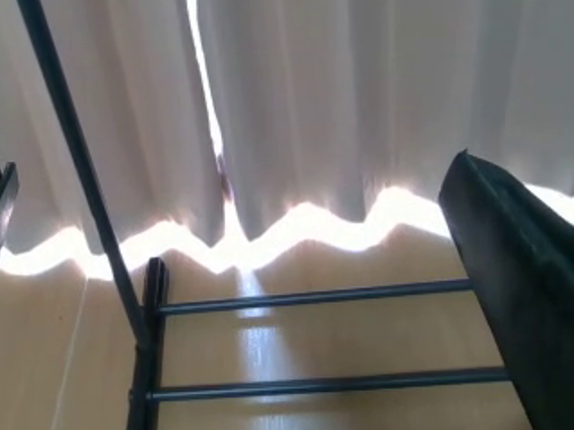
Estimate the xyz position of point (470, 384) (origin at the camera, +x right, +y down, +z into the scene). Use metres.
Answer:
(0.255, 0.243, 0.903)

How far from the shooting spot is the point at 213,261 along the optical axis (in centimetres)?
112.0

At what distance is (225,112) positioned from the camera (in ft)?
3.172

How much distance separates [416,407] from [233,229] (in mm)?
451

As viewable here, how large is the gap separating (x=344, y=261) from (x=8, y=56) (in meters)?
0.679

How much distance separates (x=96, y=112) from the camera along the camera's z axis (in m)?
0.968

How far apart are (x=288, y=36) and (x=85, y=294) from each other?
58.7 cm

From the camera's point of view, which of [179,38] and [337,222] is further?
[337,222]

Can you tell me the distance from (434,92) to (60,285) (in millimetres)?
752

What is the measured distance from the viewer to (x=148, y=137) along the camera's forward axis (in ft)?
3.383

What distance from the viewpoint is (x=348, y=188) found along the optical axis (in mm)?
1087

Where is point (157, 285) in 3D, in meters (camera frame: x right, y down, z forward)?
(-0.241, 0.130, 1.062)

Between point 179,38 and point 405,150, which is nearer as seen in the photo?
point 179,38

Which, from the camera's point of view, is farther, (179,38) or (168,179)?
(168,179)

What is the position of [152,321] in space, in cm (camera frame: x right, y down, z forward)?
(-23.1, 18.1, 97.9)

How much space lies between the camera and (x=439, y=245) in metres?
1.100

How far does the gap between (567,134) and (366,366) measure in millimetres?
510

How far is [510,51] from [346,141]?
275 millimetres

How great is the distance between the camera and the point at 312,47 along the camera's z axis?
0.925 meters

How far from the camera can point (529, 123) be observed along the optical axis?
105.9cm

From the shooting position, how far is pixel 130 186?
1.085 metres
